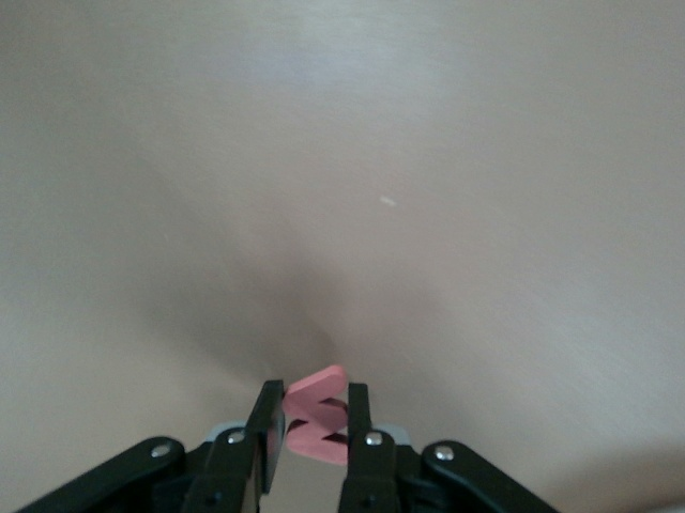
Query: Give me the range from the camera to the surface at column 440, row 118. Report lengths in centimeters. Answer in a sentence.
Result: The range from the camera to the surface at column 440, row 118 is 16.2 centimeters.
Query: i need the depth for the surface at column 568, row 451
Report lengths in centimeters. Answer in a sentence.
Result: The estimated depth of the surface at column 568, row 451 from the camera is 18.1 centimeters.
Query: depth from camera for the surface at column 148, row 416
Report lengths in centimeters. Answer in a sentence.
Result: The estimated depth of the surface at column 148, row 416 from the camera is 18.5 centimeters.
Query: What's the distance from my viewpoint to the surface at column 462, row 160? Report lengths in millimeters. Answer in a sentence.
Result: From the lens, the surface at column 462, row 160 is about 164 millimeters away.
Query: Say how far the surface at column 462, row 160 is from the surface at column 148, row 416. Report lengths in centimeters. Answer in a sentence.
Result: The distance from the surface at column 462, row 160 to the surface at column 148, row 416 is 17.6 centimeters.
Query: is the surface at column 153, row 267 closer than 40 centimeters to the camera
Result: yes
